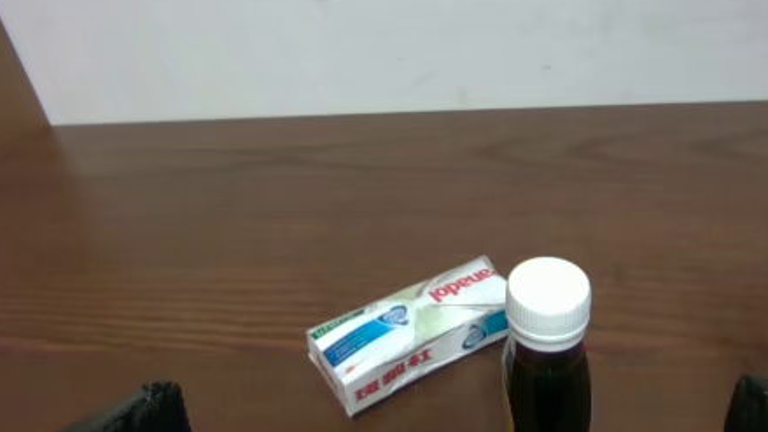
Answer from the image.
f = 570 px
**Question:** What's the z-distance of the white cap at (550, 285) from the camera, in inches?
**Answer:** ~7.7 in

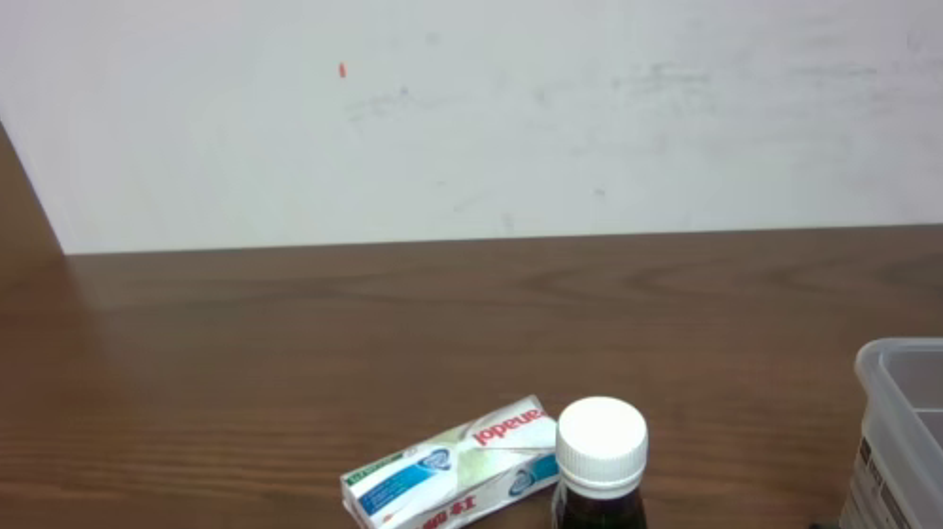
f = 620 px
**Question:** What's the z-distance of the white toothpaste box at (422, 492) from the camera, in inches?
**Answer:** ~11.4 in

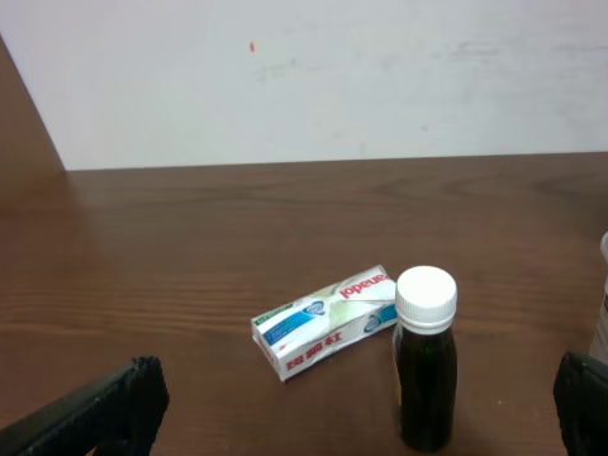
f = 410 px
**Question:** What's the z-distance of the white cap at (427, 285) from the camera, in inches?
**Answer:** ~7.8 in

